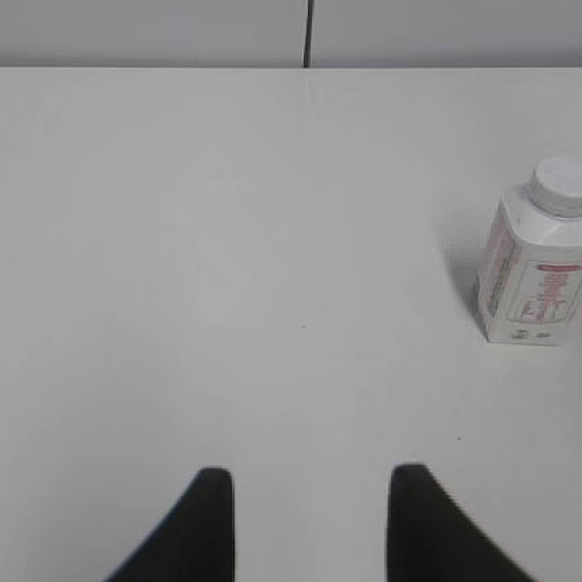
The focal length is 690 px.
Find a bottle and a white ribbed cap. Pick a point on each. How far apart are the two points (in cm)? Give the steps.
Bottle: pixel (547, 238), depth ≈ 36.3 cm
White ribbed cap: pixel (564, 189), depth ≈ 35.8 cm
Gap across the image ≈ 2.6 cm
Depth gap = 36.3 - 35.8 = 0.5 cm
Distance = √(gap across the image² + depth gap²) = √(2.6² + 0.5²) = 2.6 cm
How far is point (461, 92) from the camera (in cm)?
61.6
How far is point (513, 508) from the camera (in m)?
0.34
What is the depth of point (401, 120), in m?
0.58
